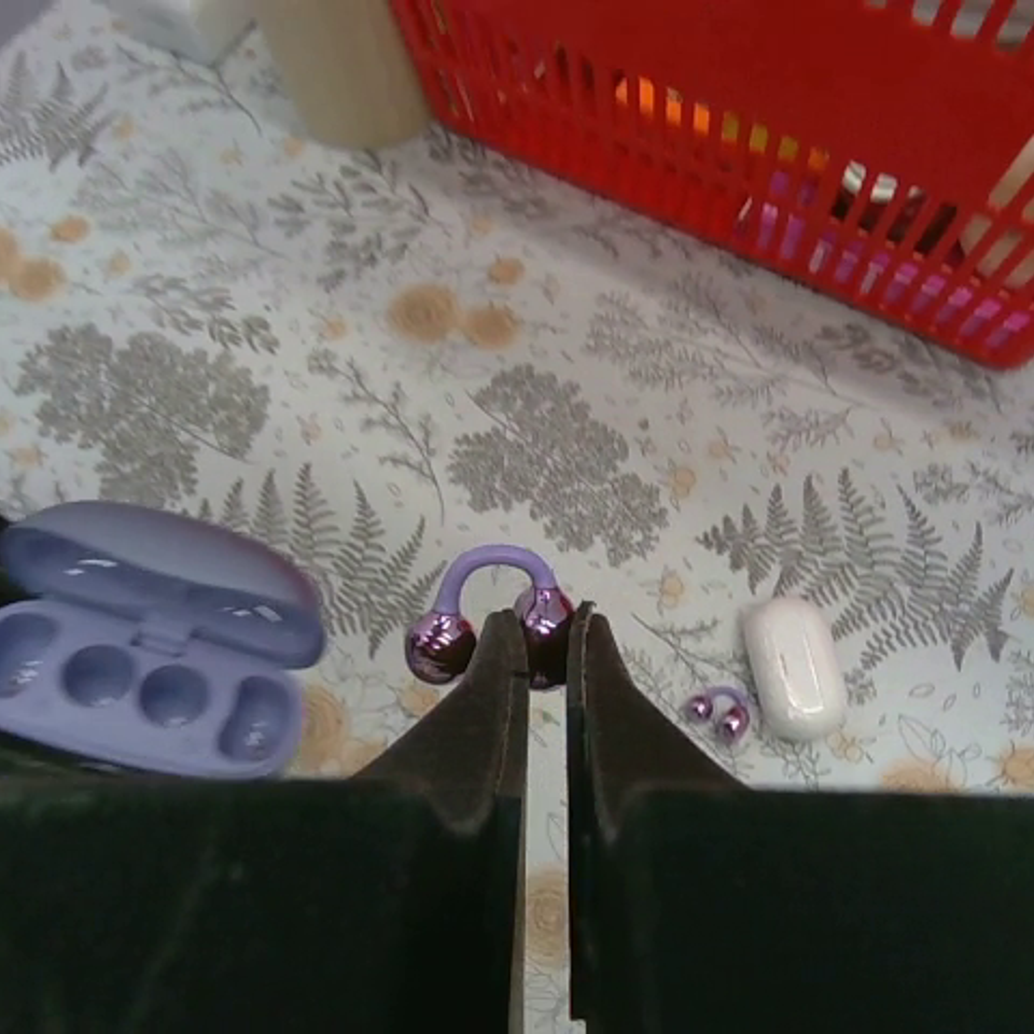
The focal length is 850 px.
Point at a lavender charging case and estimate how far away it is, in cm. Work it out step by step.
Location: (164, 630)
Opposite edges: (14, 604), (289, 677)
Size in the image = √((289 − 14)² + (677 − 604)²) = 285 px
Real size ≈ 5.4 cm
Depth = focal length × real size / size in the image = 850 × 5.4 / 285 = 16.1 cm
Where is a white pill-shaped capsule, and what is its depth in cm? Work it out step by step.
Location: (802, 690)
Opposite edges: (778, 597), (813, 737)
Size in the image = √((813 − 778)² + (737 − 597)²) = 144 px
Real size ≈ 6.5 cm
Depth = focal length × real size / size in the image = 850 × 6.5 / 144 = 38.4 cm
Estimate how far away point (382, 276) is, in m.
0.499
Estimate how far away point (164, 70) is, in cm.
56.4
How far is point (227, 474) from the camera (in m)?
0.457
